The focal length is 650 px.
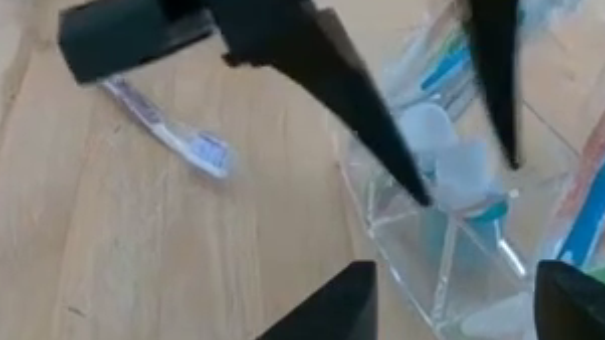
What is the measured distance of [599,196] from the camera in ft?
0.766

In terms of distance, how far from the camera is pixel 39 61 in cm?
45.3

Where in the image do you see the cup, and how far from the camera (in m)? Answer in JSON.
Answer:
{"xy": [451, 262], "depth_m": 0.313}

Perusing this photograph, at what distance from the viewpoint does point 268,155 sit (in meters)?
0.381

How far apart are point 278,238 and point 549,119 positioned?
0.636 ft

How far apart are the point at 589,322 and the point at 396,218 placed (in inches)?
10.44

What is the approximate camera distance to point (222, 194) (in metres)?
0.359

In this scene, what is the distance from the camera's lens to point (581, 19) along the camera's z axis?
49.1cm

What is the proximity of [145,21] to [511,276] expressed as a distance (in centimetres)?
20.6

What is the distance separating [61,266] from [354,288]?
266 millimetres

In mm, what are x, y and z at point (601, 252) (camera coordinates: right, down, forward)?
(117, 32, 241)

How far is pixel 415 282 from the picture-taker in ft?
1.019

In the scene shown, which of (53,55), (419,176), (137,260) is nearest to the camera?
(419,176)

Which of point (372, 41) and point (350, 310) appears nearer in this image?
point (350, 310)

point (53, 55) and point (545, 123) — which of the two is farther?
point (53, 55)

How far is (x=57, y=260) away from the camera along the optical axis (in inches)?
12.93

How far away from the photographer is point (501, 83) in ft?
0.632

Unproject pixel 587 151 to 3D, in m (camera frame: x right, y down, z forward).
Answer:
(0.114, -0.007, 0.246)
